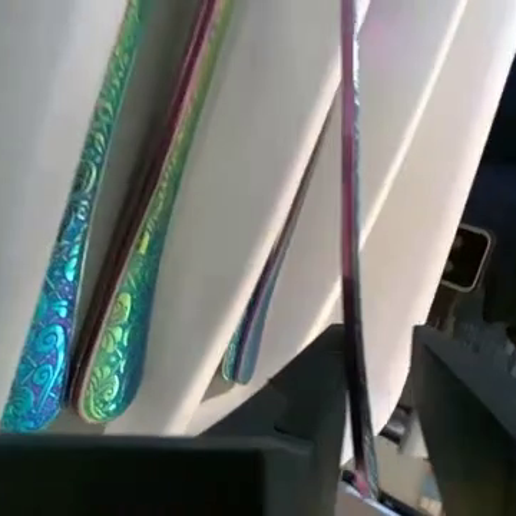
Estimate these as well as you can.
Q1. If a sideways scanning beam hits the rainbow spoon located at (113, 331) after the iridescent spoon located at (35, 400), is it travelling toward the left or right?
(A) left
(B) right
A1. B

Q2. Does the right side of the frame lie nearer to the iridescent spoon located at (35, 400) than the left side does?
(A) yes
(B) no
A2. B

